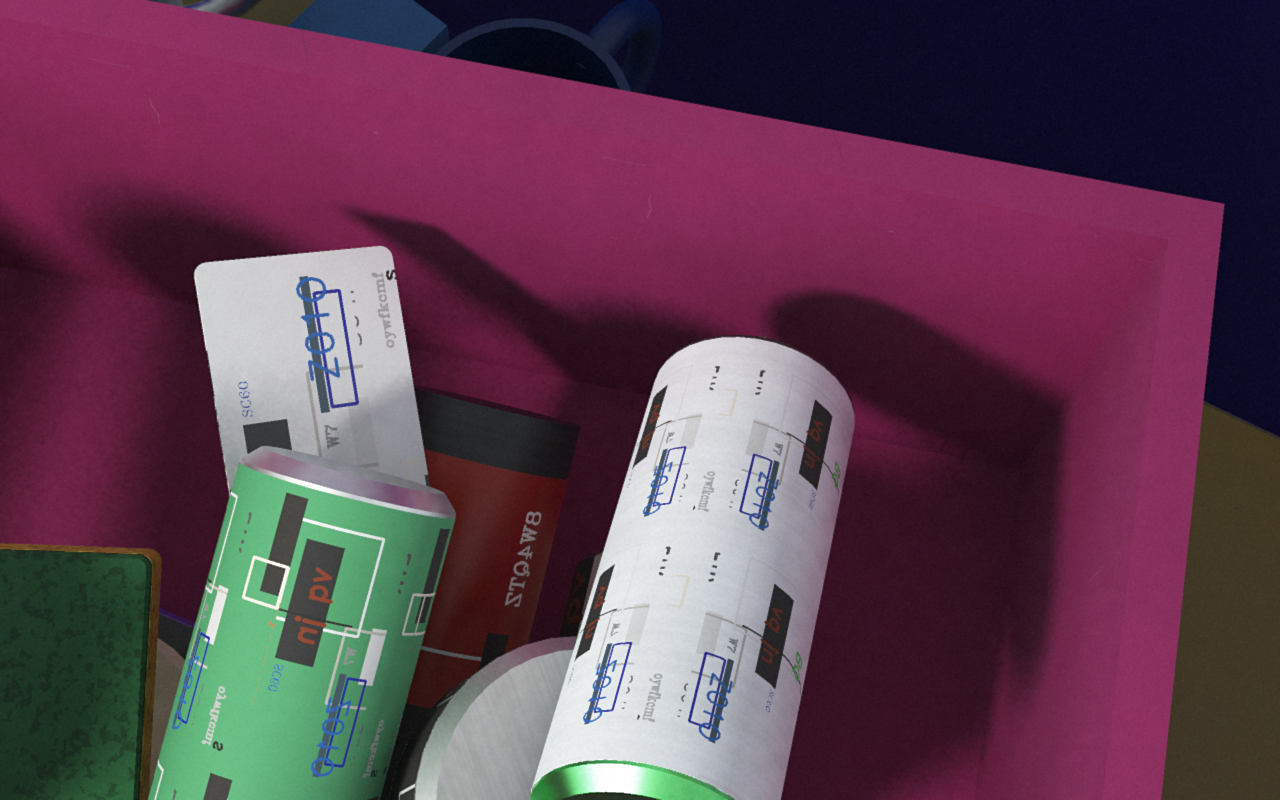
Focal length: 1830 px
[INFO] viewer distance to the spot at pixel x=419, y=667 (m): 0.486
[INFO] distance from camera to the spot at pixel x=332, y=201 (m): 0.502
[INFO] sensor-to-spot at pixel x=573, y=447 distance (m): 0.506
